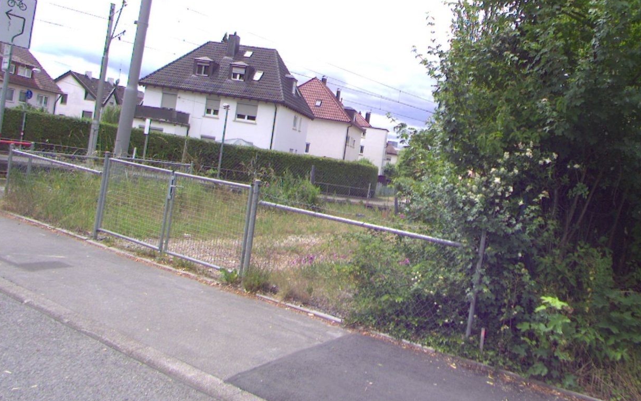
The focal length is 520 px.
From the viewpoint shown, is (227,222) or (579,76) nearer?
(579,76)

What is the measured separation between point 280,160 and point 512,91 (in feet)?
91.5

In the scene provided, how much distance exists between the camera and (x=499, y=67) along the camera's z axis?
4.96 m

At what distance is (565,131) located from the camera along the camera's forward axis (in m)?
3.90

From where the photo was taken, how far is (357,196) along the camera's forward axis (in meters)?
35.4

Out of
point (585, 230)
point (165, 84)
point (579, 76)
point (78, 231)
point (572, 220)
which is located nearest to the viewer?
point (579, 76)

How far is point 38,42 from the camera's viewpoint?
6.82m

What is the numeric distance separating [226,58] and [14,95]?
26.8 meters

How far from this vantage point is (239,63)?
42348mm

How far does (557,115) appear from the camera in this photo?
12.4ft

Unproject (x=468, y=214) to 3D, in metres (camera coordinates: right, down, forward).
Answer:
(1.29, 0.12, 4.39)

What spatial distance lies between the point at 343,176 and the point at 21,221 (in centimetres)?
2643

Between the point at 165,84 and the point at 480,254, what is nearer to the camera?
the point at 480,254

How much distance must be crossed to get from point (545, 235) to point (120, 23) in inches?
668

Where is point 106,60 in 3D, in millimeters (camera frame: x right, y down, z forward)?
(-9129, -5844, 23047)

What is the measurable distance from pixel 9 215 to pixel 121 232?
218 cm

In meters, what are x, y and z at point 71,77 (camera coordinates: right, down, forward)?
(-32.68, -15.70, 71.60)

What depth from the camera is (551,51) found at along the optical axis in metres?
3.77

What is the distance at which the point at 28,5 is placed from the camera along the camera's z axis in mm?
6768

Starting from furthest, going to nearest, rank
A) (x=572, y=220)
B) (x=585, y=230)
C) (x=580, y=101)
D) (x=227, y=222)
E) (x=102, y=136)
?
(x=102, y=136)
(x=227, y=222)
(x=585, y=230)
(x=572, y=220)
(x=580, y=101)

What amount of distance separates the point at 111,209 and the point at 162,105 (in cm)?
3525

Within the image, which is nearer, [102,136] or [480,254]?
[480,254]

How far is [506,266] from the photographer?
4.32 meters
